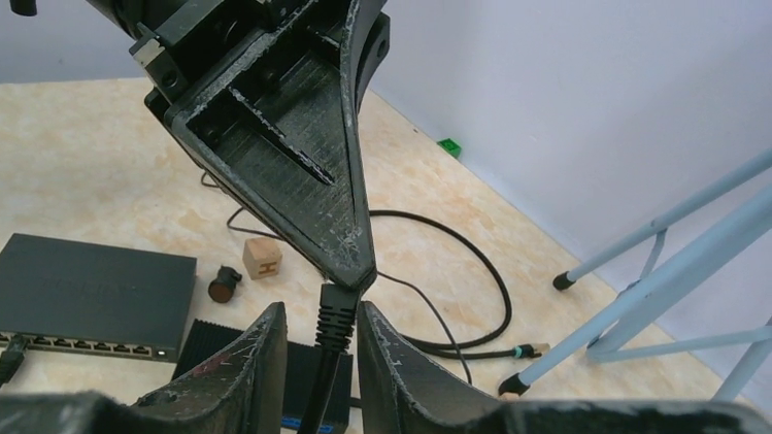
How far must the arm move sideways so the gripper is aligned with the wooden block located at x=263, y=255? 6.6 centimeters to the left
what depth is the wooden block located at x=263, y=255 at 44.0 centimeters
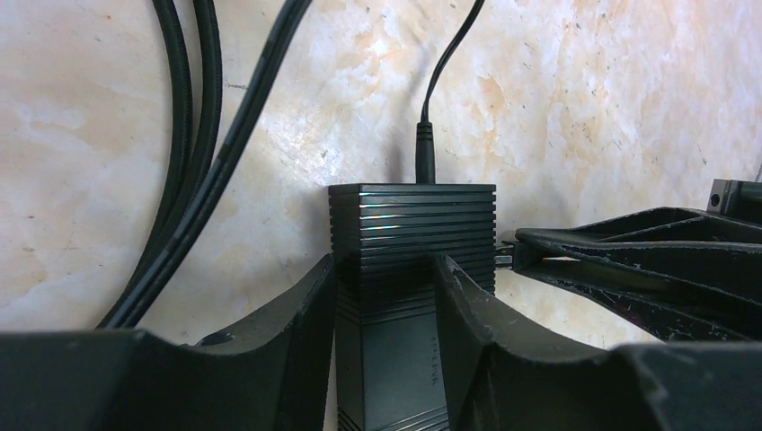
How far must the arm move sideways so the gripper is aligned with the thin black power lead located at x=424, y=130? 1.6 centimeters to the right
what depth is the black ribbed switch box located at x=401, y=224 at 14.1 centimeters
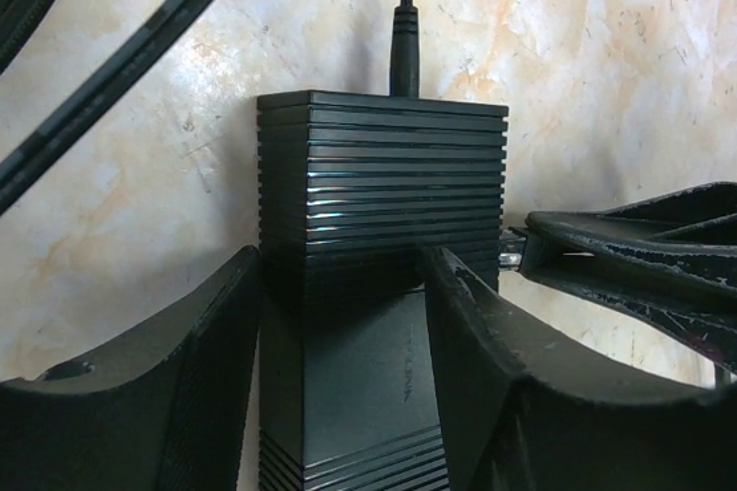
How far must the arm move sideways so the gripper is aligned with the thin black power lead located at x=407, y=32? 1.7 centimeters to the right
what depth is the black ribbed switch box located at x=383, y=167 at 14.0 centimeters
